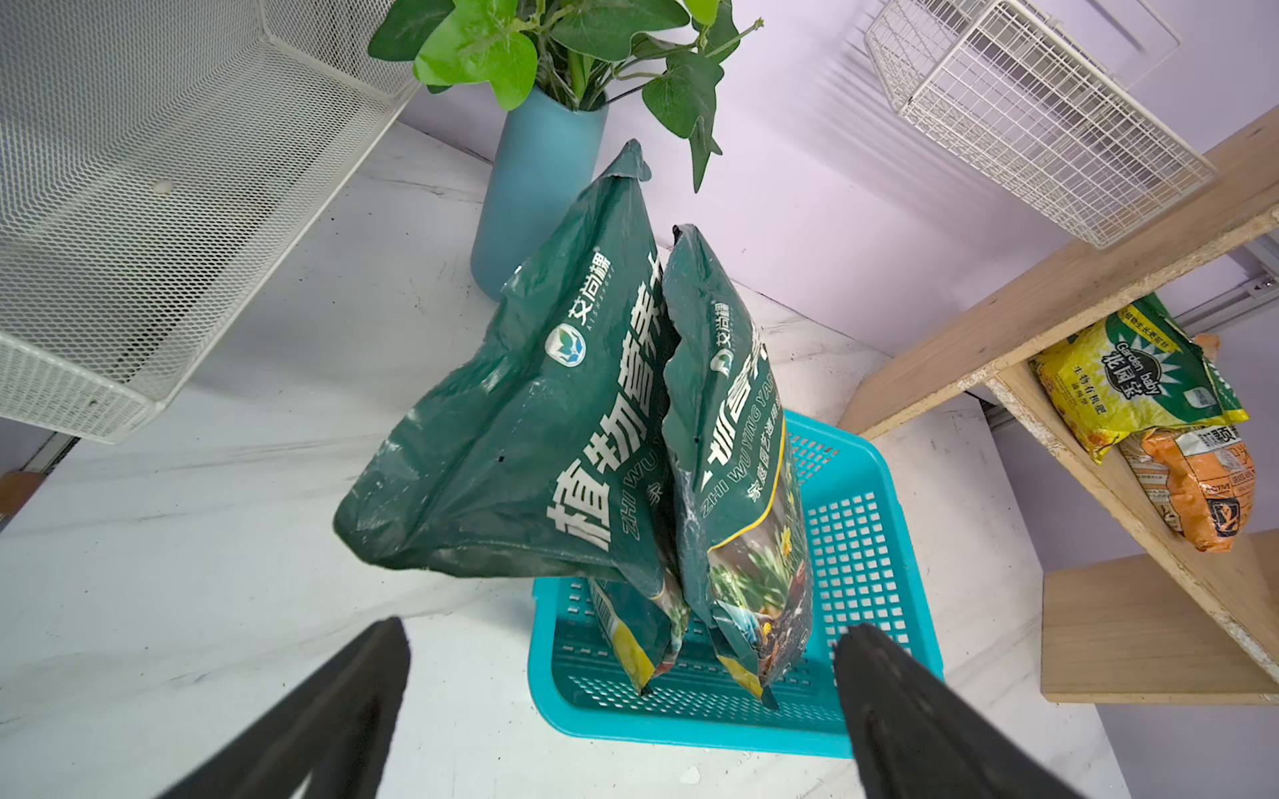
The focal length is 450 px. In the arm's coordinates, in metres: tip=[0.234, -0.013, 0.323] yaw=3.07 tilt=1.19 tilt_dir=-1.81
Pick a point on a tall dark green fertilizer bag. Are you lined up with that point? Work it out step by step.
Tall dark green fertilizer bag: pixel (517, 481)
Where the gripper would land if it went straight down: (470, 742)
Error right in the picture ≈ -0.024 m (as if seen from straight overhead; perspective puts the point's pixel right of the landing spot)
Error up in the picture ≈ 0.059 m
Picture right, in the arm's axes = (cos(yaw), sin(yaw)) = (cos(3.07), sin(3.07)) = (-0.997, 0.072)
Picture up, in the arm's axes = (-sin(yaw), cos(yaw)) = (-0.072, -0.997)
Move = error right × picture right + error up × picture up = -0.024 × (-0.997, 0.072) + 0.059 × (-0.072, -0.997) = (0.020, -0.061) m
Goal = tip + move = (0.234, -0.013) + (0.020, -0.061) = (0.254, -0.074) m
Distance to move = √(0.020² + (-0.061)²) = 0.064 m
Lined up (within 0.02 m)? 0.064 ≥ 0.02, so no
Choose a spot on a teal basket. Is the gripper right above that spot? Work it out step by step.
Teal basket: pixel (695, 708)
Where the gripper would land if it went straight down: (470, 742)
Error right in the picture ≈ 0.134 m
Error up in the picture ≈ 0.017 m
Picture right, in the arm's axes = (cos(yaw), sin(yaw)) = (cos(3.07), sin(3.07)) = (-0.997, 0.072)
Picture up, in the arm's axes = (-sin(yaw), cos(yaw)) = (-0.072, -0.997)
Move = error right × picture right + error up × picture up = 0.134 × (-0.997, 0.072) + 0.017 × (-0.072, -0.997) = (-0.135, -0.007) m
Goal = tip + move = (0.234, -0.013) + (-0.135, -0.007) = (0.099, -0.020) m
Distance to move = √((-0.135)² + (-0.007)²) = 0.135 m
Lined up (within 0.02 m)? 0.135 ≥ 0.02, so no
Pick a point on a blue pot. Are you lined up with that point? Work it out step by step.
Blue pot: pixel (548, 148)
Where the gripper would land if it went straight down: (470, 742)
Error right in the picture ≈ -0.041 m (as if seen from straight overhead; perspective puts the point's pixel right of the landing spot)
Error up in the picture ≈ 0.341 m
Picture right, in the arm's axes = (cos(yaw), sin(yaw)) = (cos(3.07), sin(3.07)) = (-0.997, 0.072)
Picture up, in the arm's axes = (-sin(yaw), cos(yaw)) = (-0.072, -0.997)
Move = error right × picture right + error up × picture up = -0.041 × (-0.997, 0.072) + 0.341 × (-0.072, -0.997) = (0.016, -0.343) m
Goal = tip + move = (0.234, -0.013) + (0.016, -0.343) = (0.250, -0.356) m
Distance to move = √(0.016² + (-0.343)²) = 0.343 m
Lined up (within 0.02 m)? 0.343 ≥ 0.02, so no
